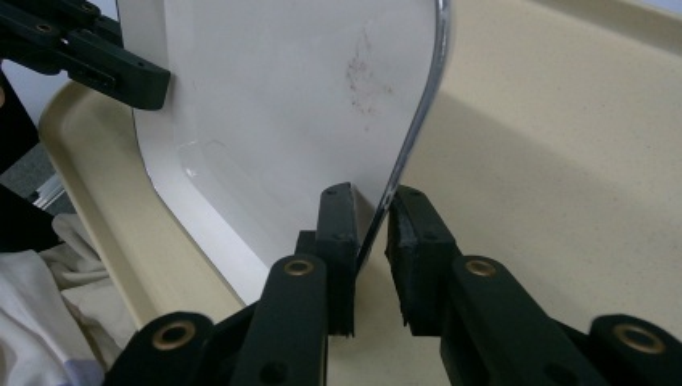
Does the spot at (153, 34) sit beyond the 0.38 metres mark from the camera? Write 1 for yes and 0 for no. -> 0
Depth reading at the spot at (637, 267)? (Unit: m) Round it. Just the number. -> 0.13
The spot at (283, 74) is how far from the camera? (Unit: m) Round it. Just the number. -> 0.12
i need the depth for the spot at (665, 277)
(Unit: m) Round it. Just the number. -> 0.12
